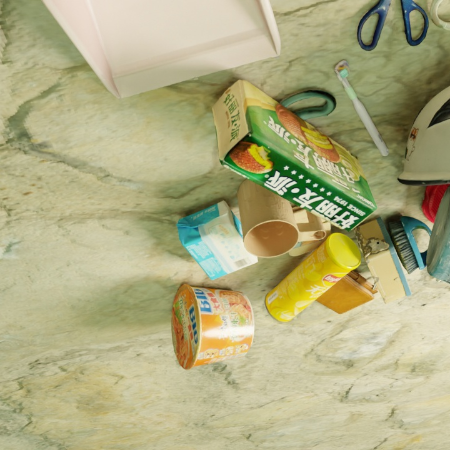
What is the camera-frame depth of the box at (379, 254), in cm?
104.9
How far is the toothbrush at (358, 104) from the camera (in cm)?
82.3
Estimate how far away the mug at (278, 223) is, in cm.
87.9
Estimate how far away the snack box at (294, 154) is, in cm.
77.4
